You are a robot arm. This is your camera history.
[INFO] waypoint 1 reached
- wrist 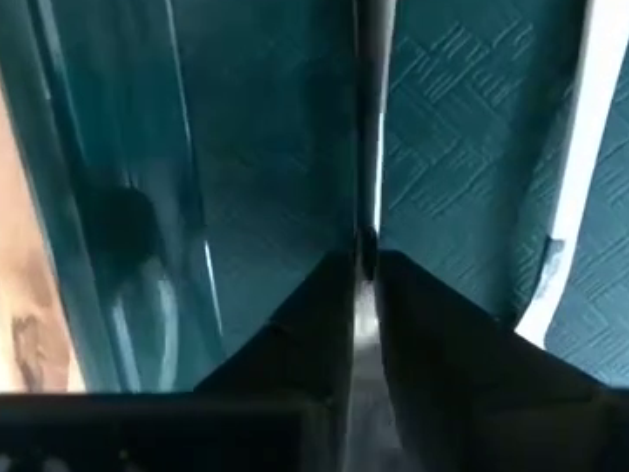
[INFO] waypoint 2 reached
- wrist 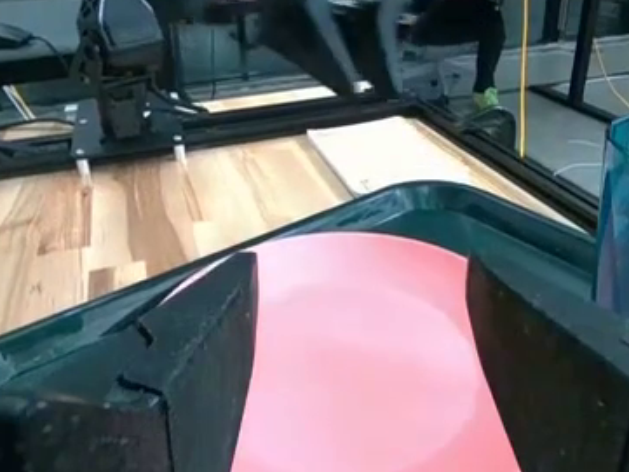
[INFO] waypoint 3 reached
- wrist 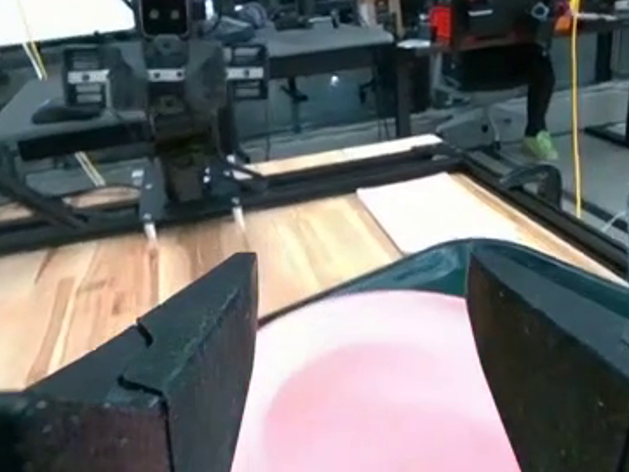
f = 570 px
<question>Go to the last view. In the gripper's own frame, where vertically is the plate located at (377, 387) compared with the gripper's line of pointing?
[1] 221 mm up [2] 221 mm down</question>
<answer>2</answer>
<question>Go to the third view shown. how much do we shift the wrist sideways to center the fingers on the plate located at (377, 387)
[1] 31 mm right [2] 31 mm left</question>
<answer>1</answer>
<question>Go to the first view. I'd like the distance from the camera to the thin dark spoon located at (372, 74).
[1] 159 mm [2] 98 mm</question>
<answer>2</answer>
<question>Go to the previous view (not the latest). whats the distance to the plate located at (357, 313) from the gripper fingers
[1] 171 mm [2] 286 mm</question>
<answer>2</answer>
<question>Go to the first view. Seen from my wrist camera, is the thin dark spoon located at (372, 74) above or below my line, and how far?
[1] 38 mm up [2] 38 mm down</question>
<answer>1</answer>
